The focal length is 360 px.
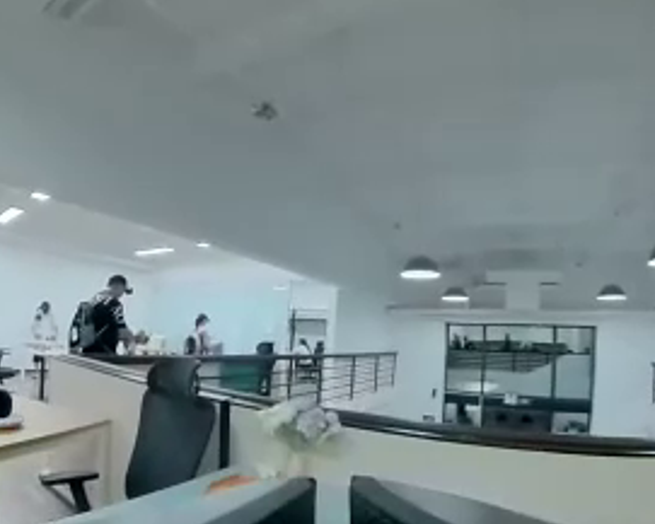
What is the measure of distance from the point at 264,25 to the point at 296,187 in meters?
2.035

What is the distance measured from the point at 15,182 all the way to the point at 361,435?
8.666ft

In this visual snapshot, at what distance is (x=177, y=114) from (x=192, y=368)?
2.506m

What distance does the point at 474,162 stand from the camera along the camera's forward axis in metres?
4.116

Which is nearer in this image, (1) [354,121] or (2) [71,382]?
(2) [71,382]

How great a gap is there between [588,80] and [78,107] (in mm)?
4110

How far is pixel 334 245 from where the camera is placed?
17.272 feet

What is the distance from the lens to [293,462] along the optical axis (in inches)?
43.32

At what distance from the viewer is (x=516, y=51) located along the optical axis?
2572mm

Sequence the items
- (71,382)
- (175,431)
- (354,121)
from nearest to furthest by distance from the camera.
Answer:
1. (175,431)
2. (71,382)
3. (354,121)

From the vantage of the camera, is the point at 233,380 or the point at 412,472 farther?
the point at 233,380

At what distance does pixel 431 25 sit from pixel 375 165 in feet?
6.549

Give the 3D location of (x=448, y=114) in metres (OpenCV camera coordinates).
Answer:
(1.186, -1.475, 3.417)

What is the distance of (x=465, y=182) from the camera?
451.0cm

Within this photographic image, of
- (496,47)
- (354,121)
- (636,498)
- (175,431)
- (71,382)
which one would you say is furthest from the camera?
(354,121)

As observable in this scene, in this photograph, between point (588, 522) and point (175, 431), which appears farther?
point (175, 431)

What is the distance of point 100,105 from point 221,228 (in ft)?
5.252

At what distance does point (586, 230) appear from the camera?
16.875 ft

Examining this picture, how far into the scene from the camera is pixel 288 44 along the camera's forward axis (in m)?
2.741

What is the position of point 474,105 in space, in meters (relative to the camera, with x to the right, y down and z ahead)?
(1.397, -1.523, 3.241)

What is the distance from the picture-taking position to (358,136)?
387.2 centimetres

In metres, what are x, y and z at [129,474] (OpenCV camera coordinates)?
(-0.850, 0.887, 1.275)

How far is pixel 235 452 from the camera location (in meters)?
1.283
